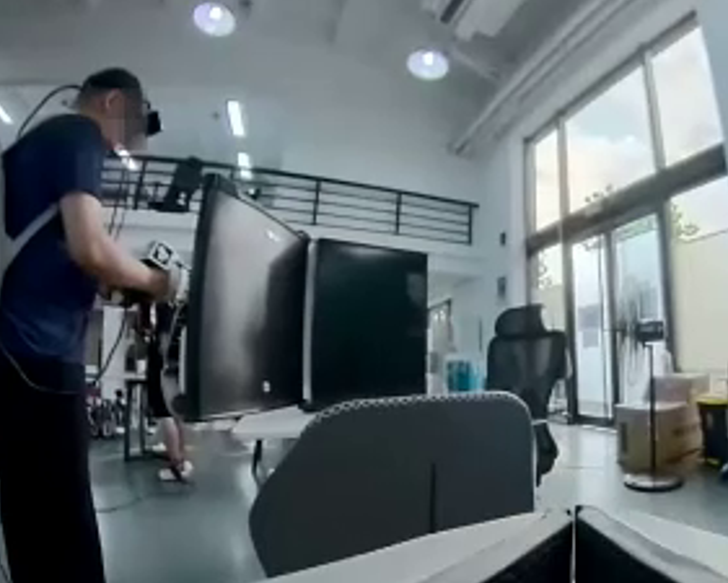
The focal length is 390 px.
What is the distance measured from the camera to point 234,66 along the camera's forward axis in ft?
19.987

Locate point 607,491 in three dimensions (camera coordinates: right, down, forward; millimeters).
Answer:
(1405, 1289, 1928)

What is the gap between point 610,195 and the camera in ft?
12.008

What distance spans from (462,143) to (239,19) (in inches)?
157.32

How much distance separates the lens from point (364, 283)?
1212 millimetres

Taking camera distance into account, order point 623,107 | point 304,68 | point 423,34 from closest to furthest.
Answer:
point 623,107 < point 423,34 < point 304,68

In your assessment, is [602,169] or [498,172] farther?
[498,172]

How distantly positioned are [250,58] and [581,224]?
554.9cm

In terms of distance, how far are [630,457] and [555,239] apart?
313.7 centimetres

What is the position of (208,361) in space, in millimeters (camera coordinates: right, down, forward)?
(-289, 122, 772)

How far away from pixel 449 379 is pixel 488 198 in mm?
3032

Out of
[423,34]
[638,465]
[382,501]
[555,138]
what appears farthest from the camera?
[423,34]

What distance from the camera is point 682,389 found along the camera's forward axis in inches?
87.27

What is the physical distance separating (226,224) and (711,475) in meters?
2.938

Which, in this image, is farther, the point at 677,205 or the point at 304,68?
the point at 304,68

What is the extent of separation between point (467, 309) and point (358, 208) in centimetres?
232.9

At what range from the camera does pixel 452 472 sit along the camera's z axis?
47.5cm

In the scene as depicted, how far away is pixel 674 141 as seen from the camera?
281.3 centimetres

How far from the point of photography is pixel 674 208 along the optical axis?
2787mm

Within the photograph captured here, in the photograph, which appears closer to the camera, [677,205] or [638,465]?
[638,465]

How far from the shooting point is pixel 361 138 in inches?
247.04

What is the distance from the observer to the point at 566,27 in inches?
147.56

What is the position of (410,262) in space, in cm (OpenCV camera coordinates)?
(14.2, -9.1, 127.2)
